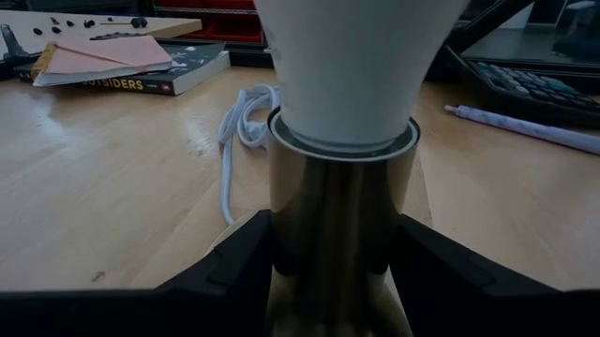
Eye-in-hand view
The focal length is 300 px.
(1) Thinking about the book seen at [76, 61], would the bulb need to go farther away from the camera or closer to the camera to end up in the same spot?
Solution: farther
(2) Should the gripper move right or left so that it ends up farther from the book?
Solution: right
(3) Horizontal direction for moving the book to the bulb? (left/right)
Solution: right
